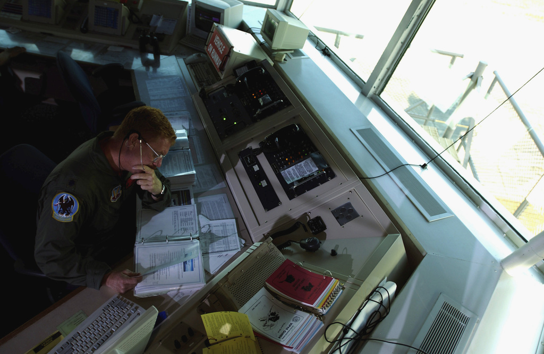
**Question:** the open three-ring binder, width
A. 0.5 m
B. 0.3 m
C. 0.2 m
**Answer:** B

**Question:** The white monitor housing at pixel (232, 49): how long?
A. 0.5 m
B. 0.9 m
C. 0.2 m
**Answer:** A

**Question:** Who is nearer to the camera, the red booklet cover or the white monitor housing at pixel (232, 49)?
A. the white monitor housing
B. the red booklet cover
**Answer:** B

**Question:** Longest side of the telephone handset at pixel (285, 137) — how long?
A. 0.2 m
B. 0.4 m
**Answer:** A

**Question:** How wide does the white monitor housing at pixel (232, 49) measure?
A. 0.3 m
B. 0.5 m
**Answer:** A

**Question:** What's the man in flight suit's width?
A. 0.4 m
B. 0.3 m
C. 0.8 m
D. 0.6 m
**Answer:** A

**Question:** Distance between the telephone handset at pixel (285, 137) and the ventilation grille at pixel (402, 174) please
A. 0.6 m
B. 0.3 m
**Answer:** A

